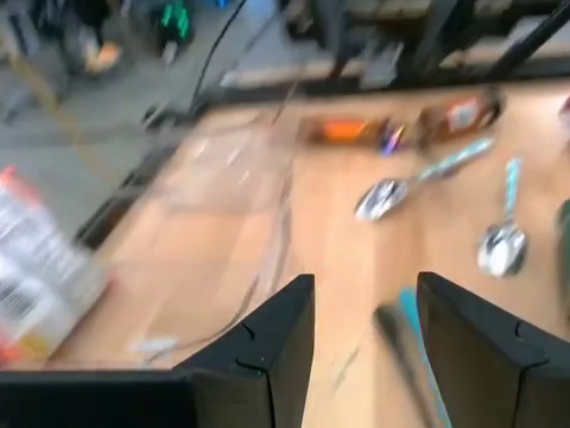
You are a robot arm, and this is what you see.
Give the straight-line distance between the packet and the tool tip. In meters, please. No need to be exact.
Approximately 0.29 m

